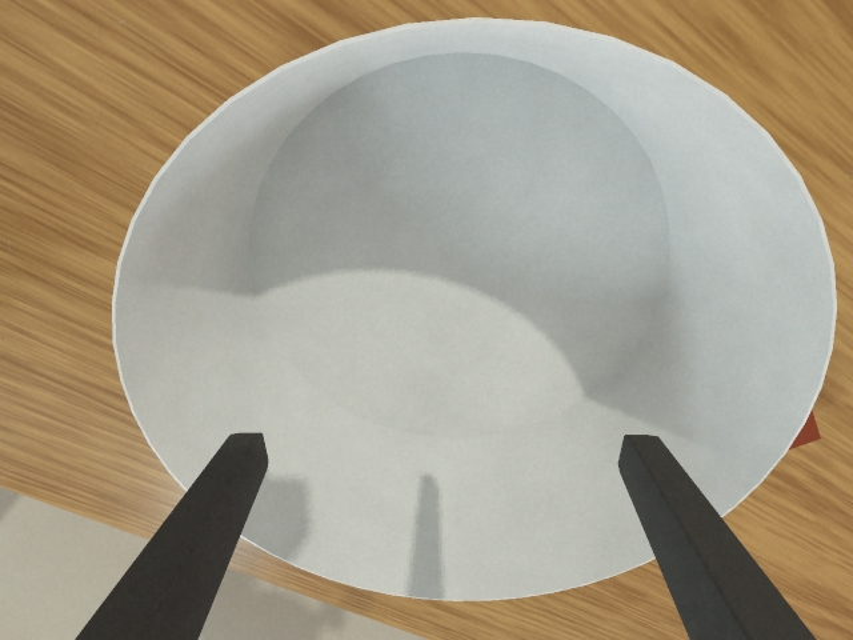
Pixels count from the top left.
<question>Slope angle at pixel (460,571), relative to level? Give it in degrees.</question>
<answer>89°.</answer>
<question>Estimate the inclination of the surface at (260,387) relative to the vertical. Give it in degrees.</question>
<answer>7°.</answer>
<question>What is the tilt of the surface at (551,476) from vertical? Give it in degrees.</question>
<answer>6°.</answer>
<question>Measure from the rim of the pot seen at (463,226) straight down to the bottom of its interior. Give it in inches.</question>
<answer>3.8 inches.</answer>
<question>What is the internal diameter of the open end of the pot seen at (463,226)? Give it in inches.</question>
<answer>9.1 inches.</answer>
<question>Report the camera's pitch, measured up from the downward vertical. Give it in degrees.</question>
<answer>31°.</answer>
